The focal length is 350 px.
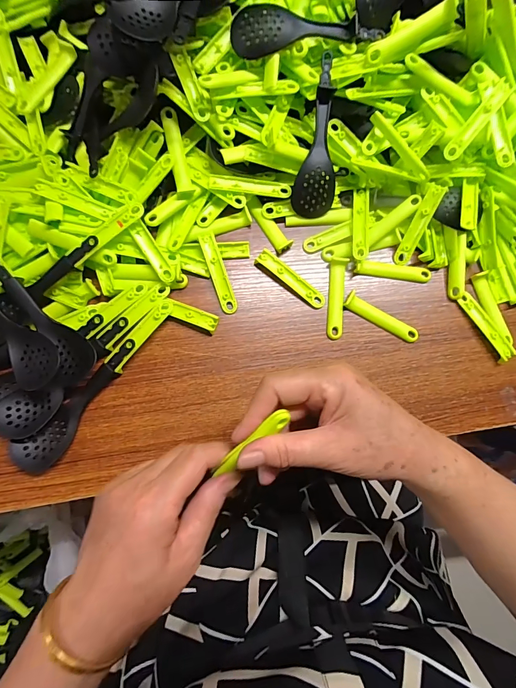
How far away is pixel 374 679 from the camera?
19.3 cm

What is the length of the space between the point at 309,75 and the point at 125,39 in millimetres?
150

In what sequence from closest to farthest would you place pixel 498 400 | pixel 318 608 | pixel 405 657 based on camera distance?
pixel 405 657, pixel 318 608, pixel 498 400

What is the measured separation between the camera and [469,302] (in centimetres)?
33.9

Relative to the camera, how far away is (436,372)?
330 millimetres

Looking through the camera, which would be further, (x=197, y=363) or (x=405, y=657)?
(x=197, y=363)

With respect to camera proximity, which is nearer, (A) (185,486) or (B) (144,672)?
(A) (185,486)

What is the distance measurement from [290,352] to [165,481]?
6.21 inches

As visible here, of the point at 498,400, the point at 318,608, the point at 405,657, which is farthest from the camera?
the point at 498,400

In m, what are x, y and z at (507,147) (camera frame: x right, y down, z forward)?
(0.217, -0.171, 0.306)

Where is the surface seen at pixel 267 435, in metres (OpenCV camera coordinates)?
(0.006, 0.061, 0.236)

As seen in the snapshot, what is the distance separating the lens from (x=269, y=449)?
9.13 inches

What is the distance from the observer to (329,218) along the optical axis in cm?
34.4

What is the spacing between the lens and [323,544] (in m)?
0.346

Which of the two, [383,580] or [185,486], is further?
[383,580]

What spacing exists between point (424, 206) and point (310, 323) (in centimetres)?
15.1

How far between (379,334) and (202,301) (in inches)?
6.68

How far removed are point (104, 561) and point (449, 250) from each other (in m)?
0.377

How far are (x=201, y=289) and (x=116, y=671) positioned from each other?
364 millimetres

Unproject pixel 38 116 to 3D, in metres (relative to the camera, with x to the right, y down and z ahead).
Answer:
(-0.195, -0.202, 0.318)

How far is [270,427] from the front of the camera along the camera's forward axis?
0.776 ft

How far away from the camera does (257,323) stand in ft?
1.087

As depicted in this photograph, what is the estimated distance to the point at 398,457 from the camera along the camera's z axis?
229 mm
